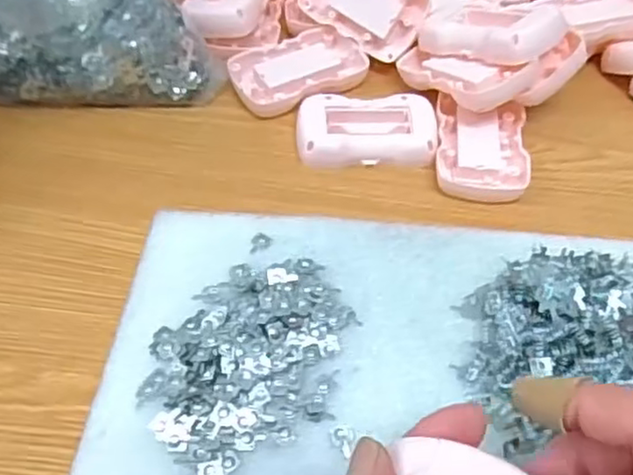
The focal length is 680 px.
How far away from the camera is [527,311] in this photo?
12.83 inches

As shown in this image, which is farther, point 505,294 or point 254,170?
point 254,170

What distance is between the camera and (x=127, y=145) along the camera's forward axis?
43.5cm

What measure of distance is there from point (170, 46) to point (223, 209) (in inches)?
4.43

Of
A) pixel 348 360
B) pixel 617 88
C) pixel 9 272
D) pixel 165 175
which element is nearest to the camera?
pixel 348 360

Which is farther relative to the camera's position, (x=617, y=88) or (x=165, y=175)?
(x=617, y=88)

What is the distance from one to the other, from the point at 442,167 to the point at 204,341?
6.94 inches

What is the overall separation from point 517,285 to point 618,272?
0.059 m

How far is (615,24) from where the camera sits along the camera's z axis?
0.456 meters

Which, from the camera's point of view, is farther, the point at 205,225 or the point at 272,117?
the point at 272,117

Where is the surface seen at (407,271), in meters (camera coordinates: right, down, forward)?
(0.049, 0.018, 0.361)

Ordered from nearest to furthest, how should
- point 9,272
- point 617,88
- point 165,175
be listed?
point 9,272 < point 165,175 < point 617,88

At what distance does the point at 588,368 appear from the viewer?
29.5 centimetres

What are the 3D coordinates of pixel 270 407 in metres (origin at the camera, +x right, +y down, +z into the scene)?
(-0.021, 0.077, 0.310)

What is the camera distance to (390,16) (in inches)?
18.15

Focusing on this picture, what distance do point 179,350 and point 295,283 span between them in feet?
0.220

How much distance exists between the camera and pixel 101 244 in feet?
1.269

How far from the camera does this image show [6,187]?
413 millimetres

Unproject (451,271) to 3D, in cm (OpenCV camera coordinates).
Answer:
(7.2, 1.8, 36.0)

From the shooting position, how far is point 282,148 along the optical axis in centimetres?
42.8

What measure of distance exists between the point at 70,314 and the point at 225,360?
9.4 centimetres

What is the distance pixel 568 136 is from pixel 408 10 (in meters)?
0.137

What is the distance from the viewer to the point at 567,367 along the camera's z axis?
0.984 ft
